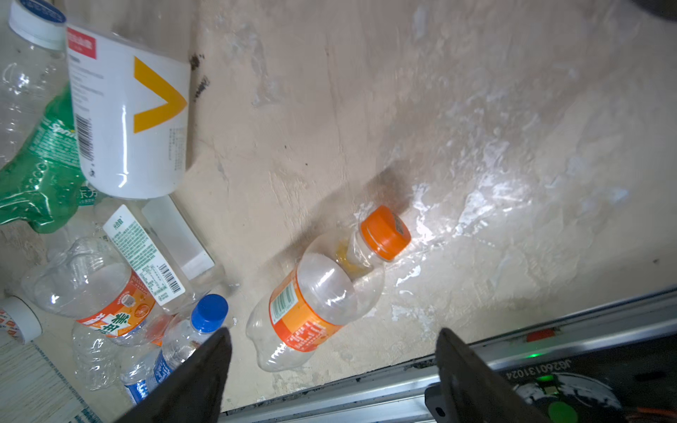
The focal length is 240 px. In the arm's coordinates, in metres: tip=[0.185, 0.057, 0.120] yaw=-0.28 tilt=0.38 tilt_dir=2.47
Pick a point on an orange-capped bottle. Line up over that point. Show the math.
Orange-capped bottle: at (330, 289)
Where the gripper would land: (367, 260)
Error right in the image ~ -0.020 m
Error up in the image ~ -0.017 m
Image right, in the arm's axes = (cos(yaw), sin(yaw)) = (cos(-0.28), sin(-0.28)) = (0.961, -0.276)
Image up, in the arm's axes = (-sin(yaw), cos(yaw)) = (0.276, 0.961)
Move = error right * image right + error up * image up = -0.020 * (0.961, -0.276) + (-0.017) * (0.276, 0.961) = (-0.024, -0.011) m
Goal = tip + move = (0.185, 0.057) + (-0.024, -0.011) = (0.161, 0.046) m
Length of the move = sqrt((-0.024)**2 + (-0.011)**2) = 0.026 m
Lined up before moving (within 0.02 m)? 0.026 >= 0.02, so no
